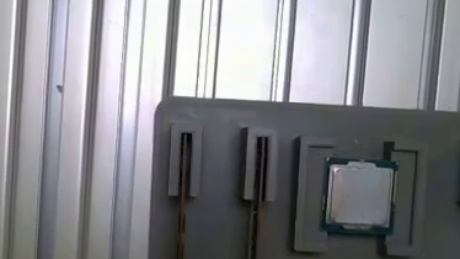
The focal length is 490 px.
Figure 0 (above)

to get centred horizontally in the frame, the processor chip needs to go left.
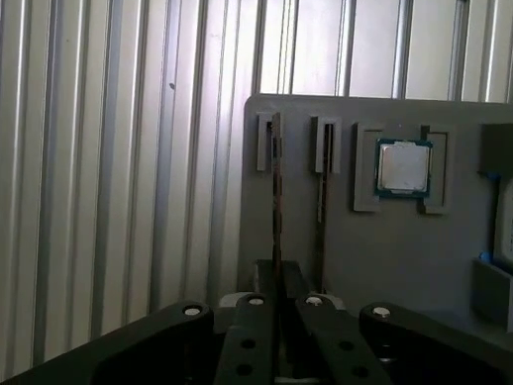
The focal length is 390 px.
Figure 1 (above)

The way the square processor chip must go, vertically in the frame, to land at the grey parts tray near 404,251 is down.
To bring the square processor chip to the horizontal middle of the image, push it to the left.
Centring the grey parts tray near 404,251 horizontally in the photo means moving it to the left.
